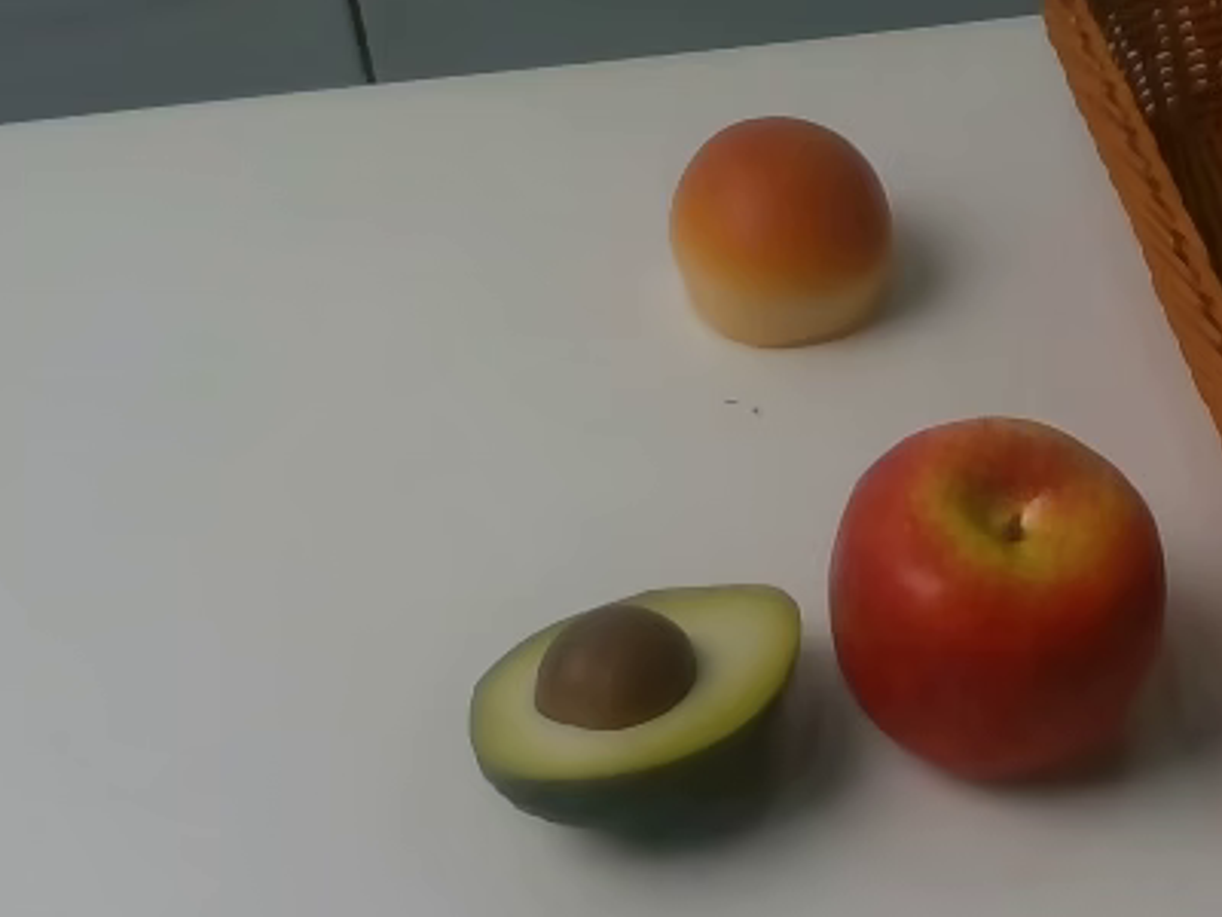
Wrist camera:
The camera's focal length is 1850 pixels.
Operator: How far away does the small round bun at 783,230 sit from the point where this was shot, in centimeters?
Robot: I'd estimate 54 centimeters.
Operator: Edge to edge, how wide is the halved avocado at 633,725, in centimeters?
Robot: Around 7 centimeters, I'd say.
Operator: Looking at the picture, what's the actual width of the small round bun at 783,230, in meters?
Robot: It's about 0.07 meters across.
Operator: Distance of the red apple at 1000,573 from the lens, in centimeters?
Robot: The red apple at 1000,573 sits about 42 centimeters away.
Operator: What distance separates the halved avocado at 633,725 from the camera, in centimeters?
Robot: The halved avocado at 633,725 sits about 43 centimeters away.
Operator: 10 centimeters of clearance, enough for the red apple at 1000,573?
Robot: yes
